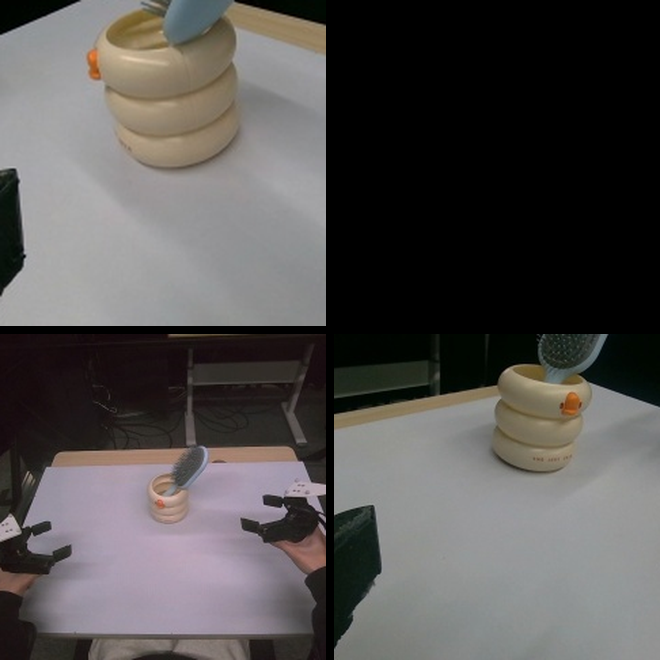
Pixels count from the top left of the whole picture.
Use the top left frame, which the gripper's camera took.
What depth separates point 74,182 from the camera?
1.053 feet

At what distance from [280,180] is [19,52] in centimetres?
39.6

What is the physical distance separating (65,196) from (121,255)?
0.077m

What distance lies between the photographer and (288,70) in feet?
1.273

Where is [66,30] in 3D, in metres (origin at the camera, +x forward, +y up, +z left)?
(0.552, 0.185, 0.133)

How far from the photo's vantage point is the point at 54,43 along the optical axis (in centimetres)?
52.9

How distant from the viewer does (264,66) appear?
0.401 metres

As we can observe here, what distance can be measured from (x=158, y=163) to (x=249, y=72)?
6.31 inches

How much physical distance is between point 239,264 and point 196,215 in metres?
0.048

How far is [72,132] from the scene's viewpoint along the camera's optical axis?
0.371 meters

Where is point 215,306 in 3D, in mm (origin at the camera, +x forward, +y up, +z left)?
(225, -81, -29)

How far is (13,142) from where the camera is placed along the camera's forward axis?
0.377 m

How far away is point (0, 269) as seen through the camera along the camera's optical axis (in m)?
0.081

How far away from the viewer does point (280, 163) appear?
29.7cm

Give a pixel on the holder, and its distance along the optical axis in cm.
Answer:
(171,94), 26.1 cm

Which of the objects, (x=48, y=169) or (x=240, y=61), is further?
(x=240, y=61)

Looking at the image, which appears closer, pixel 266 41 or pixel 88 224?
pixel 88 224

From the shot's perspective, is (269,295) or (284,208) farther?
(284,208)
